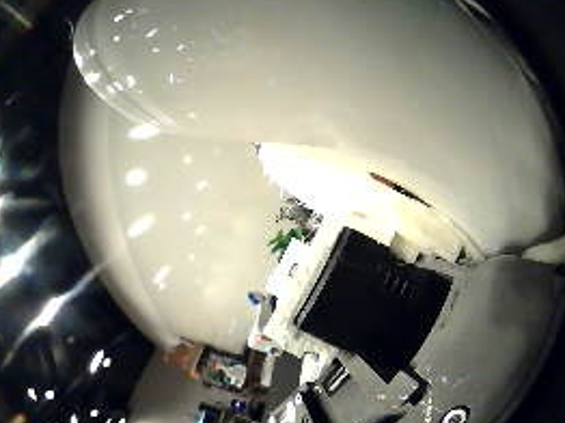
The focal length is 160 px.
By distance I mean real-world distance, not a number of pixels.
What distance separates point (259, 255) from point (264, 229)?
0.529ft

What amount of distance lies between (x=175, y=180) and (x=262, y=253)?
1.872ft

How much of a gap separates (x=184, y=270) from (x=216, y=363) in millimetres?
956

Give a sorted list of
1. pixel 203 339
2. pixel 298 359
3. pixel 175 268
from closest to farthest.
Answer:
pixel 298 359 → pixel 175 268 → pixel 203 339

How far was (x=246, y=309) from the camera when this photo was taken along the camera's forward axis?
1.06 m

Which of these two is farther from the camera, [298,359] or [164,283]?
[164,283]

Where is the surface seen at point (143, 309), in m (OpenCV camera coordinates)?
(-2.422, 1.648, 1.913)

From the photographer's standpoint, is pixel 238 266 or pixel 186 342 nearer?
pixel 238 266

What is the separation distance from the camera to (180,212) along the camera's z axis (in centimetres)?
78.3

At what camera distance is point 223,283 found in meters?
0.96

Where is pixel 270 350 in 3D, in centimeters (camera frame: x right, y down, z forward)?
(-5.6, 67.6, 62.3)

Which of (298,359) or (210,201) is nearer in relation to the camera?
(298,359)

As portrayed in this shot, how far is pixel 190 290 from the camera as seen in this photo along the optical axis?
1081mm

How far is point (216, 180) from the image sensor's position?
2.225 feet

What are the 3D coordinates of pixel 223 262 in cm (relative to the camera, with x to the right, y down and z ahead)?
(-34.4, 29.0, 87.8)

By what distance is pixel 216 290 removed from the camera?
1013 mm

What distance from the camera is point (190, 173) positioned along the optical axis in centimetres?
68.0

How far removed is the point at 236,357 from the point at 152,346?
475.6 cm

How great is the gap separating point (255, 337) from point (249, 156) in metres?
0.81

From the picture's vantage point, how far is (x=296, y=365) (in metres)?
0.44

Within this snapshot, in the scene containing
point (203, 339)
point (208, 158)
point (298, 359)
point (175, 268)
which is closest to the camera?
point (298, 359)

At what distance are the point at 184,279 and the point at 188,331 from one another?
4.067 ft

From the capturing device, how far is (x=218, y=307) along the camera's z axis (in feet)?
3.66
